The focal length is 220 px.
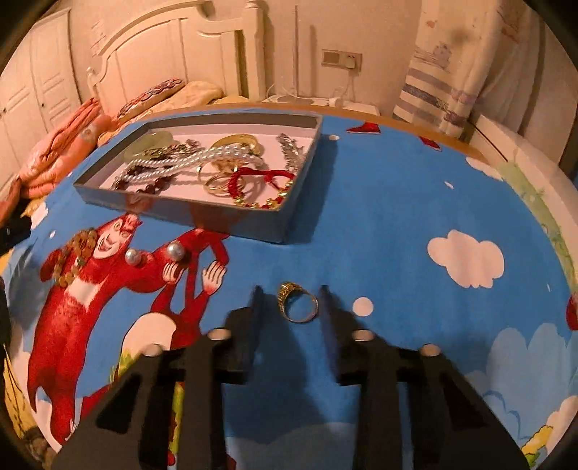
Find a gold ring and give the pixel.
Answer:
[297,303]

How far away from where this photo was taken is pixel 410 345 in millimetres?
106

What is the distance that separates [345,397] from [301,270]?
82mm

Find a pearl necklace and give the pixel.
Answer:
(188, 163)

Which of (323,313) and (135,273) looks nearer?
(323,313)

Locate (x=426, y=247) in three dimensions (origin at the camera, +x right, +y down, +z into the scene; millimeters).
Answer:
(105, 6, 150)

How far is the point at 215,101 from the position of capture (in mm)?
871

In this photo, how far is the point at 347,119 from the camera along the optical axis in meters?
0.298

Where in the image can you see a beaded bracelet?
(74, 259)

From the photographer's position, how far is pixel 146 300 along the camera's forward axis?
127mm

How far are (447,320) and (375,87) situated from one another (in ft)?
3.317

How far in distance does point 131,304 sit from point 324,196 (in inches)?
6.92

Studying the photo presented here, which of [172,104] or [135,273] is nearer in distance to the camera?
[135,273]

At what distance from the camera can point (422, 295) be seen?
0.411ft

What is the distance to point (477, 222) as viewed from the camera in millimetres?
165

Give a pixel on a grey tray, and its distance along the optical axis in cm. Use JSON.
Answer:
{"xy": [181, 212], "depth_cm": 15.5}

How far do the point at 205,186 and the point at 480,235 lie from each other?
0.878 feet

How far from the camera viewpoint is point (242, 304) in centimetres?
12.7

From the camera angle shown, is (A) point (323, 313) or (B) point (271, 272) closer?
(A) point (323, 313)

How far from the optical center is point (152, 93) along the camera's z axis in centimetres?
69.1

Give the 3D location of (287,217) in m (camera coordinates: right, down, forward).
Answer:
(-0.002, -0.014, 0.148)
